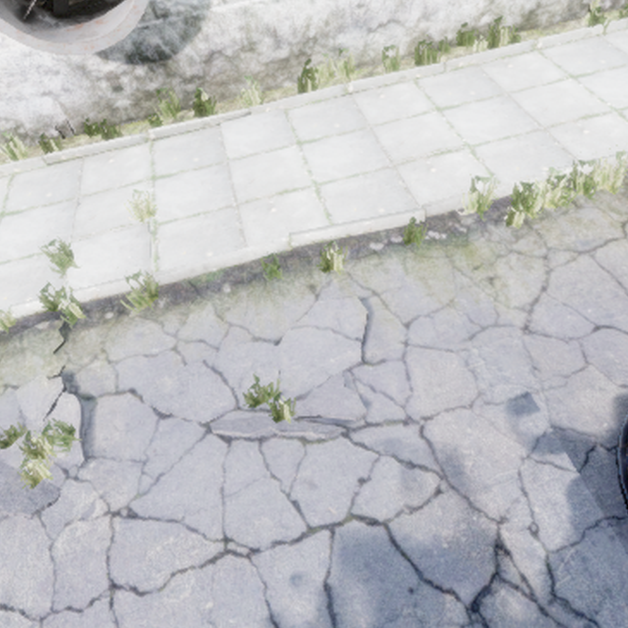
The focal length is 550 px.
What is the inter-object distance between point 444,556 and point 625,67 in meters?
7.25

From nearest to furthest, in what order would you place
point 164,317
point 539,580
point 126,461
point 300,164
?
point 539,580 → point 126,461 → point 164,317 → point 300,164

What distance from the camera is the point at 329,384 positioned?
4794 millimetres

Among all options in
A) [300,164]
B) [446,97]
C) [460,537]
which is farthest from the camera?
[446,97]

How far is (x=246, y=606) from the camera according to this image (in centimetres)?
377

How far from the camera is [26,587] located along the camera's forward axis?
406 centimetres

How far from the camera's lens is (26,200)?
24.0 ft

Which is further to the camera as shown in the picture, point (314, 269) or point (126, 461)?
point (314, 269)

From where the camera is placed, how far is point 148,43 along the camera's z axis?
24.9 feet

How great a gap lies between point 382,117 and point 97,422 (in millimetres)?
5340

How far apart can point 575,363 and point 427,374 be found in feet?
4.02

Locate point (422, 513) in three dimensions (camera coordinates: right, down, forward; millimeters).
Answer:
(776, 1409, 3998)

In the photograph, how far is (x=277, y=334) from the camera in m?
5.24

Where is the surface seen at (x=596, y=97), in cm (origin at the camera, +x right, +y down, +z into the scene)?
(378, -291, 715)

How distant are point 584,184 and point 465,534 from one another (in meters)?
4.17

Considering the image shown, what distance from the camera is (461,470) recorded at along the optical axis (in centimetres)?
416

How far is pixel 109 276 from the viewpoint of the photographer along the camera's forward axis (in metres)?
6.09

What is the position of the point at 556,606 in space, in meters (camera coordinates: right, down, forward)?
(1.52, 1.81, 3.52)

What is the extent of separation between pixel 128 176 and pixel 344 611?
596cm

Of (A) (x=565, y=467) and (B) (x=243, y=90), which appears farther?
(B) (x=243, y=90)

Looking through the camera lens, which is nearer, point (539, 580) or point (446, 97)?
point (539, 580)

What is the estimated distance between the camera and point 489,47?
832 centimetres

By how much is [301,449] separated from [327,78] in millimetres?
6098
